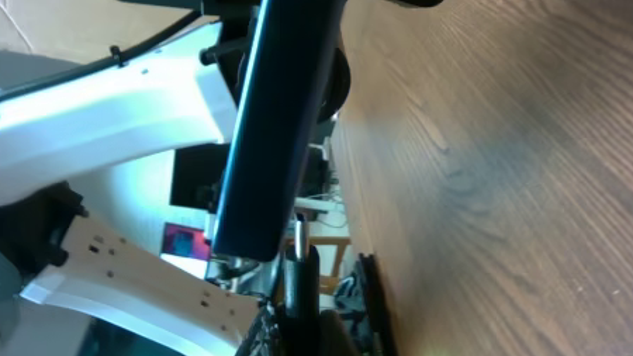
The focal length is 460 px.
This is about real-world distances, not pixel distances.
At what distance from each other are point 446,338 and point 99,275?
0.959 feet

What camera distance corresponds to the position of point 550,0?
0.330m

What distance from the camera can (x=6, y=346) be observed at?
4912mm

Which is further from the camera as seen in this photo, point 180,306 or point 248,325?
point 248,325

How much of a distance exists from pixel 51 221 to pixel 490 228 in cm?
33.5

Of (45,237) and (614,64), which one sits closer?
(614,64)

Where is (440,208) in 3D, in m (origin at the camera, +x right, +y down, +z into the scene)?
(0.122, 0.030, 0.451)

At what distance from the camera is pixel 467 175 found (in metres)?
0.409

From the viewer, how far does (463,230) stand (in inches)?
15.91

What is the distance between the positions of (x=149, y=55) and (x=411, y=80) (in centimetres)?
38.5

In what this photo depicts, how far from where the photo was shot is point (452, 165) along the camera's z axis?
44.1cm

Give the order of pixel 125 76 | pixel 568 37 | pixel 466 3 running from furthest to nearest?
pixel 466 3 → pixel 568 37 → pixel 125 76

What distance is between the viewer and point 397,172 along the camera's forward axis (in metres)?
0.576

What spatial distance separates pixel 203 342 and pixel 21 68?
4.370 meters

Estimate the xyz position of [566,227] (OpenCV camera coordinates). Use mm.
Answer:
(156, 31, 286)

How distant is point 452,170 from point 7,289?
373 mm

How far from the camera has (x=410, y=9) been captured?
24.28 inches

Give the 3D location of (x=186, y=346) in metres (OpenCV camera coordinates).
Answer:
(-0.112, 0.145, 0.396)

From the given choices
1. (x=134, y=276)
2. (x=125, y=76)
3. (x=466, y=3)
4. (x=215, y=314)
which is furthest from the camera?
(x=466, y=3)

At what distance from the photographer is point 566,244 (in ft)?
0.932

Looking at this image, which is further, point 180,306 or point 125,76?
point 180,306

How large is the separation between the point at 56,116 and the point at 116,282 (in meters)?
0.153

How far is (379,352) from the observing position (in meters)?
0.494
